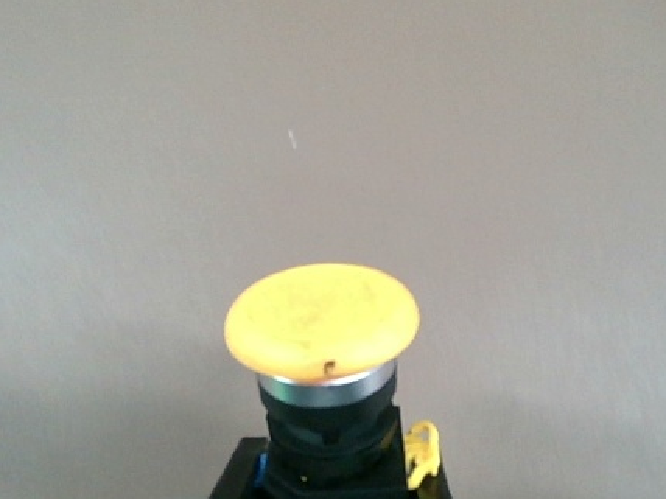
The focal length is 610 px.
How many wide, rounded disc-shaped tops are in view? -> There is one wide, rounded disc-shaped top in view.
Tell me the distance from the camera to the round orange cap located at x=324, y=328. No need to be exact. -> Seen from the camera, the round orange cap located at x=324, y=328 lies at a depth of 5 in.
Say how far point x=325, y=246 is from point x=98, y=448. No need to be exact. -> The vector from point x=325, y=246 to point x=98, y=448 has a length of 5 in.
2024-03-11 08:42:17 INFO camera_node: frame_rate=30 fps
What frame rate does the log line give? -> The log line gives a frame rate of 30 fps.
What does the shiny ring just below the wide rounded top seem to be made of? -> Silvery metal
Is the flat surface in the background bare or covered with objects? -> The background surface is bare apart from a small pale mark.
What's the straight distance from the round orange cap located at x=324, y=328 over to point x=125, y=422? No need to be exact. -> The direct distance between the round orange cap located at x=324, y=328 and point x=125, y=422 works out to 7 in.
